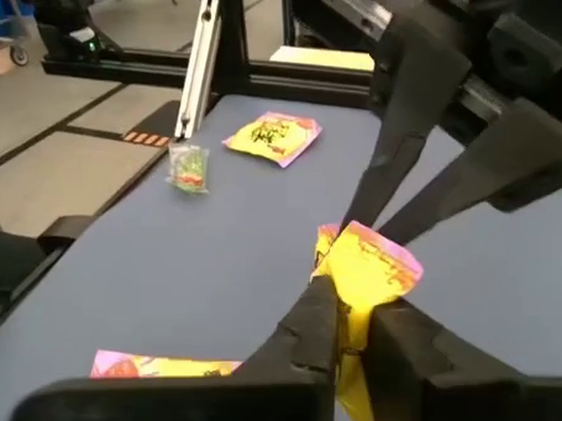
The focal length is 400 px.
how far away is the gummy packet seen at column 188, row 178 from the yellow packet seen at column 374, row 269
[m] It comes to 0.272 m.
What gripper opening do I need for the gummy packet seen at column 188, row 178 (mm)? About 33 mm across.
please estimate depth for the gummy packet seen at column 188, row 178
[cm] About 33.6 cm from the camera.
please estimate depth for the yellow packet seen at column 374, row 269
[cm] The camera is 9.8 cm from the yellow packet seen at column 374, row 269.
